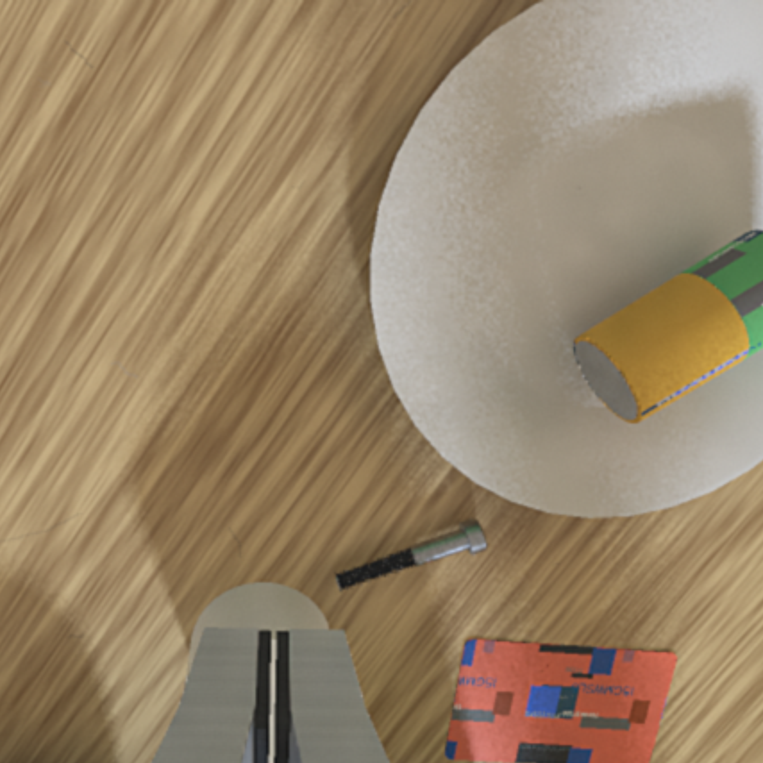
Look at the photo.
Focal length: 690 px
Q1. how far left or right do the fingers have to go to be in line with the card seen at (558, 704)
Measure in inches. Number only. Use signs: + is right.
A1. 4.4

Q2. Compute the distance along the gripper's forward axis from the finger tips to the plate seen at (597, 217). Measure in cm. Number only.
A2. 14.2

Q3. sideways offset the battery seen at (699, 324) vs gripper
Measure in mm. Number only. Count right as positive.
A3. 123

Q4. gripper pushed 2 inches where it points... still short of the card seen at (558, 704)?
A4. yes

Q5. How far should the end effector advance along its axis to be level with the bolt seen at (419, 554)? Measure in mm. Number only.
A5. 111

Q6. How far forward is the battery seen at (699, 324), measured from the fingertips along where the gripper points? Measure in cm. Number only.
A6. 10.3

